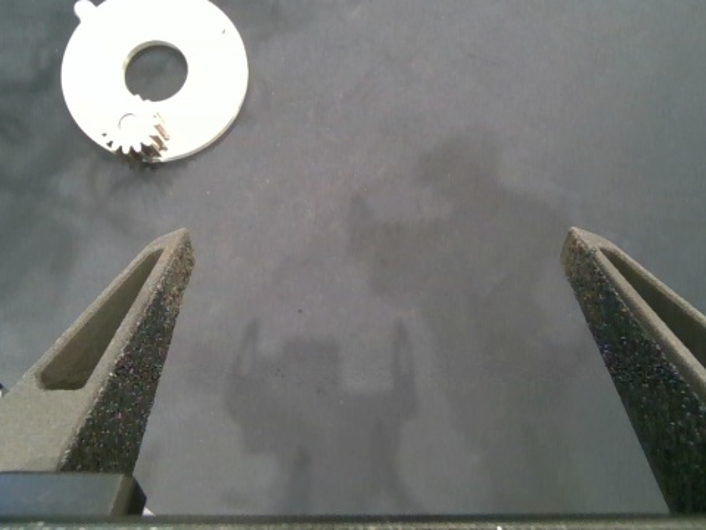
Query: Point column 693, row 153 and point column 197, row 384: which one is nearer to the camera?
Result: Looks like point column 197, row 384.
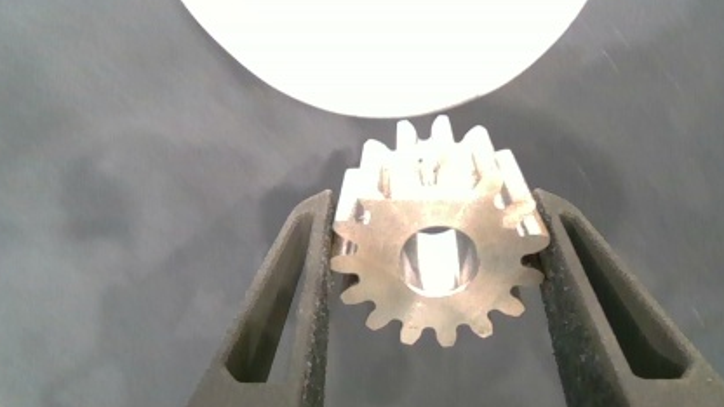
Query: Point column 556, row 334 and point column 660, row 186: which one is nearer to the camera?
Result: Looks like point column 556, row 334.
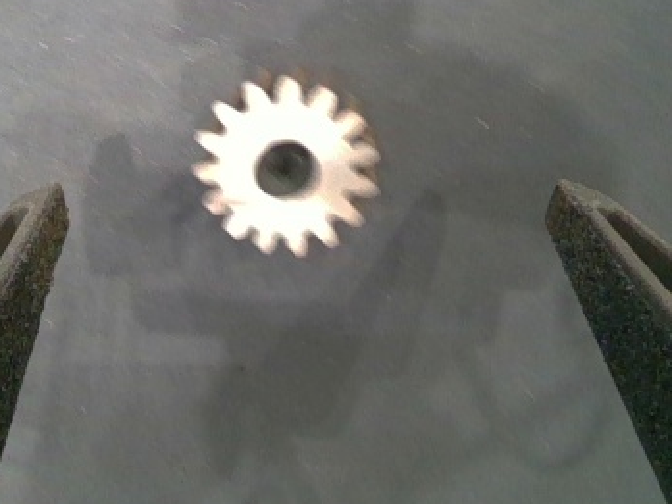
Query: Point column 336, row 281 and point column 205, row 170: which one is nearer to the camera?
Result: Looks like point column 205, row 170.
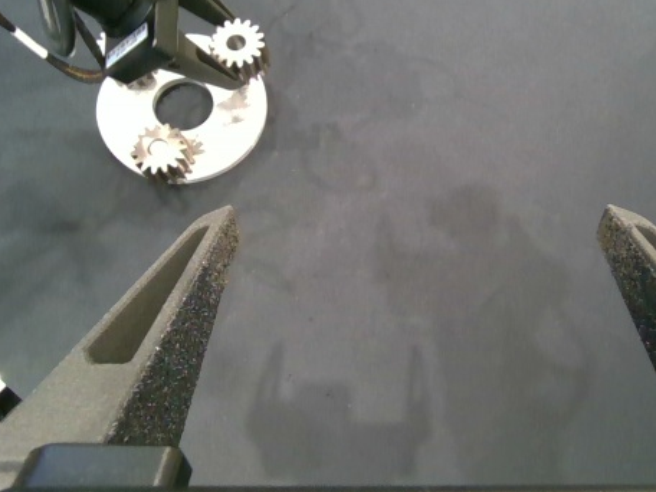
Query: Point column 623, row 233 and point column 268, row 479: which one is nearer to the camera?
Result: Looks like point column 623, row 233.
